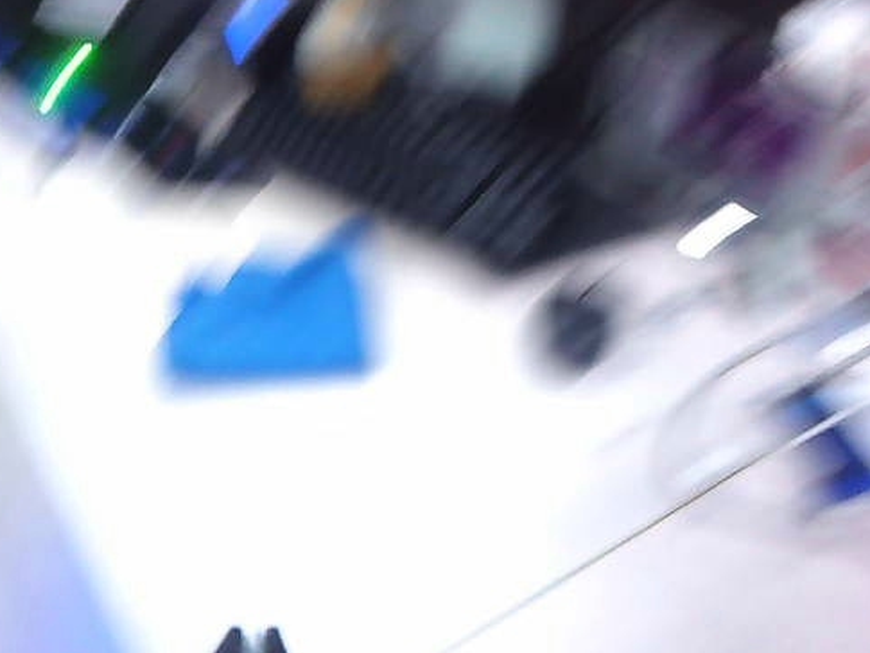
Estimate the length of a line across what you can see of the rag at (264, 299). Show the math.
True size ≈ 15.3 cm
Edge pixels: (179, 304), (365, 295)
Size in pixels = √((365 − 179)² + (304 − 295)²) = 186 px
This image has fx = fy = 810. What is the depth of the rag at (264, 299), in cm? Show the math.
Distance from the camera = focal length × true size ÷ size in pixels = 810 × 15.3 ÷ 186 = 66.6 cm
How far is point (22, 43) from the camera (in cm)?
34.2
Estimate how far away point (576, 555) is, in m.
0.499
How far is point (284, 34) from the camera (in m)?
0.905
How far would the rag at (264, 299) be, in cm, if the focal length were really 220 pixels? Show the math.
Distance from the camera = focal length × true size ÷ size in pixels = 220 × 15.3 ÷ 186 = 18.1 cm
